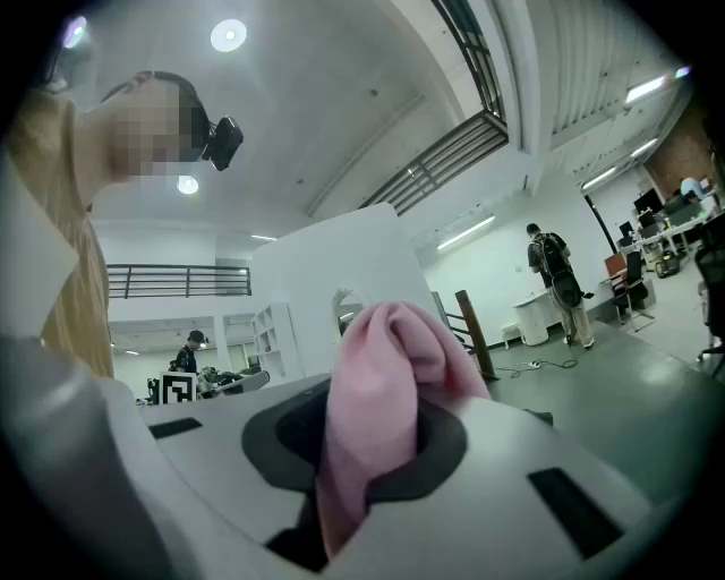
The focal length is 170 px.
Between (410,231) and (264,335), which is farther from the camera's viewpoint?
(410,231)

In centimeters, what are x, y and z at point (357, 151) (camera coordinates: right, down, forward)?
(-9.6, -429.6, 449.1)

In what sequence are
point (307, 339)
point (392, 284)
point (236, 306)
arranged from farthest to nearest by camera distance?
point (236, 306)
point (307, 339)
point (392, 284)

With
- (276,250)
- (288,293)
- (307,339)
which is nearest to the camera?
(307,339)

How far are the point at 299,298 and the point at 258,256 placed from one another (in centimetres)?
213.8

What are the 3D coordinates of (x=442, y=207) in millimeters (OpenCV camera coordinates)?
(1351, -1344, 2521)

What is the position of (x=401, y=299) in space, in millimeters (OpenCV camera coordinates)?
(294, 75, 1207)

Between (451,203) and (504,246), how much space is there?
4.862 feet

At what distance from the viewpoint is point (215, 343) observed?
125.01 inches

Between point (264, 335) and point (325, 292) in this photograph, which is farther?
point (264, 335)

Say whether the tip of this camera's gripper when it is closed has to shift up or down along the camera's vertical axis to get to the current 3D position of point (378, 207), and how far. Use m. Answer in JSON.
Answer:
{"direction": "up", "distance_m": 0.725}

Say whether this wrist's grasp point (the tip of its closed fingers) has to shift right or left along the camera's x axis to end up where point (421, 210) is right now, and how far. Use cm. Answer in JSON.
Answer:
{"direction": "right", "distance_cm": 105.3}

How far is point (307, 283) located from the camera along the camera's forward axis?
2.042m

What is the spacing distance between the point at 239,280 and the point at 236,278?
0.405 ft

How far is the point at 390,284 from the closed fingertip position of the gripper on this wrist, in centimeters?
118.6

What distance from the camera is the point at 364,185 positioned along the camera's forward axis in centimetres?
567.6

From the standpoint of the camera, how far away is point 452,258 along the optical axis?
3466 millimetres

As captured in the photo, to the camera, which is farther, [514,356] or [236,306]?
[236,306]

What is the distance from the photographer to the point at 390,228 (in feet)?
4.173

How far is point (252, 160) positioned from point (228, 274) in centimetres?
329.4

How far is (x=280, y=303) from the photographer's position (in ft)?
7.813

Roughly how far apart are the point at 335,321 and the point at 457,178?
2735 millimetres

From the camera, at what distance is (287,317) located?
7.750 feet

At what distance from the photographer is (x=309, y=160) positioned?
4328 mm

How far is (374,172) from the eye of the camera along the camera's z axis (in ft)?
17.209

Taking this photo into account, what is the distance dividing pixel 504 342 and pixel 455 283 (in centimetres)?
156.6

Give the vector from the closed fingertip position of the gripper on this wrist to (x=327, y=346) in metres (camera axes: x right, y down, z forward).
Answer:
(-0.343, 0.559, 1.668)
